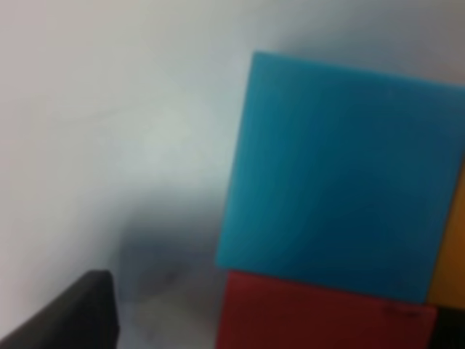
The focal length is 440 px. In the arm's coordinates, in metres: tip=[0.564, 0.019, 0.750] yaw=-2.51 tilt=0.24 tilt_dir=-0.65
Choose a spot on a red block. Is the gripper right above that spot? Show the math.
Red block: pixel (270, 313)
Going straight down, the gripper lands at: (248, 289)
Error right in the picture ≈ 0.006 m
Error up in the picture ≈ 0.008 m, ignoring height (the point only appears below the landing spot because of the viewpoint)
Picture right, in the arm's axes = (cos(yaw), sin(yaw)) = (cos(-2.51), sin(-2.51)) = (-0.807, -0.590)
Picture up, in the arm's axes = (-sin(yaw), cos(yaw)) = (0.590, -0.807)
Move = error right × picture right + error up × picture up = 0.006 × (-0.807, -0.590) + 0.008 × (0.590, -0.807) = (0.000, -0.010) m
New position = tip + move = (0.564, 0.019) + (0.000, -0.010) = (0.564, 0.009) m
Length of the move = √(0.000² + (-0.010)²) = 0.010 m
Lined up (within 0.02 m)? 0.010 < 0.02, so yes
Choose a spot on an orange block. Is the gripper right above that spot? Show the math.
Orange block: pixel (447, 285)
Going straight down, the gripper lands at: (248, 289)
Error right in the picture ≈ 0.040 m
Error up in the picture ≈ 0.014 m
Picture right, in the arm's axes = (cos(yaw), sin(yaw)) = (cos(-2.51), sin(-2.51)) = (-0.807, -0.590)
Picture up, in the arm's axes = (-sin(yaw), cos(yaw)) = (0.590, -0.807)
Move = error right × picture right + error up × picture up = 0.040 × (-0.807, -0.590) + 0.014 × (0.590, -0.807) = (-0.024, -0.035) m
New position = tip + move = (0.564, 0.019) + (-0.024, -0.035) = (0.540, -0.016) m
Length of the move = √((-0.024)² + (-0.035)²) = 0.042 m
Lined up (within 0.02 m)? 0.042 ≥ 0.02, so no
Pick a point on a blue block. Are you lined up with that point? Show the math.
Blue block: pixel (347, 161)
Going straight down, the gripper lands at: (248, 289)
Error right in the picture ≈ 0.021 m
Error up in the picture ≈ 0.038 m
Picture right, in the arm's axes = (cos(yaw), sin(yaw)) = (cos(-2.51), sin(-2.51)) = (-0.807, -0.590)
Picture up, in the arm's axes = (-sin(yaw), cos(yaw)) = (0.590, -0.807)
Move = error right × picture right + error up × picture up = 0.021 × (-0.807, -0.590) + 0.038 × (0.590, -0.807) = (0.005, -0.043) m
New position = tip + move = (0.564, 0.019) + (0.005, -0.043) = (0.569, -0.024) m
Length of the move = √(0.005² + (-0.043)²) = 0.043 m
Lined up (within 0.02 m)? 0.043 ≥ 0.02, so no
